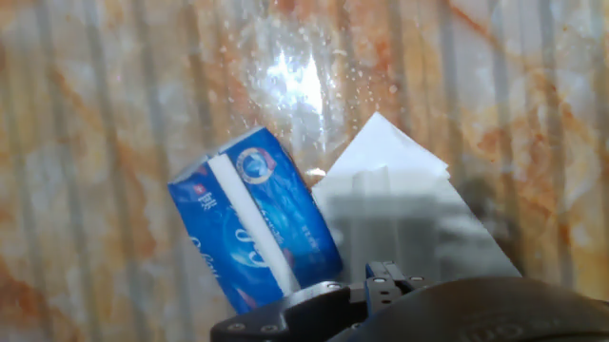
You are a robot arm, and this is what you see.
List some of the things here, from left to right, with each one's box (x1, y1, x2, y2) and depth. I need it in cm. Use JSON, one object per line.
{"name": "blue tissue pack", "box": [168, 127, 343, 314], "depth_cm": 35.9}
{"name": "white paper", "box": [208, 154, 300, 295], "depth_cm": 35.3}
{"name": "white paper", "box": [312, 113, 520, 281], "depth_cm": 39.9}

